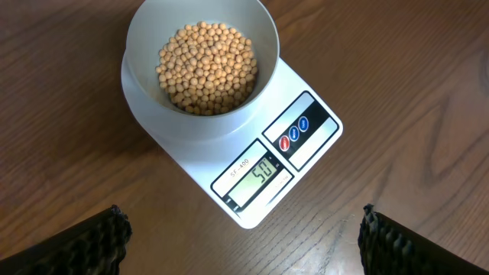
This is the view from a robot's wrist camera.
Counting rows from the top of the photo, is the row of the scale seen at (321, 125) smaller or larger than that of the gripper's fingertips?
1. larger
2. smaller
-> 2
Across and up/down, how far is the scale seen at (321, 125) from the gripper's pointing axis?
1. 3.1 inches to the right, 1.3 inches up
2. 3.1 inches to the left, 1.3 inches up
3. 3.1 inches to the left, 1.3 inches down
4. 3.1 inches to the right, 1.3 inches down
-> 4
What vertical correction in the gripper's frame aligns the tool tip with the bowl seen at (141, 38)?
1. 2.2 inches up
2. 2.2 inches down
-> 1
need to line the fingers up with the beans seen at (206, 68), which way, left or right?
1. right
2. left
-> 2
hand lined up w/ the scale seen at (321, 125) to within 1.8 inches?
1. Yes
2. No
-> 2
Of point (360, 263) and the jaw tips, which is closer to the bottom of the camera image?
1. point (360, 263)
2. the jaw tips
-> 1
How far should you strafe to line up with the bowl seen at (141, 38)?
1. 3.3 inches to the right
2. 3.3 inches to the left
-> 2
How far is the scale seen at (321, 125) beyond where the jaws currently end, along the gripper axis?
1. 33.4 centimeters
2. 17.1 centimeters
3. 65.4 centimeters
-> 2
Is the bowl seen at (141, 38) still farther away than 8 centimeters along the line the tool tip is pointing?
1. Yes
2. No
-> 1
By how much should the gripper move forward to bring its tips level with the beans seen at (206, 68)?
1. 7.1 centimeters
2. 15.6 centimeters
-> 2
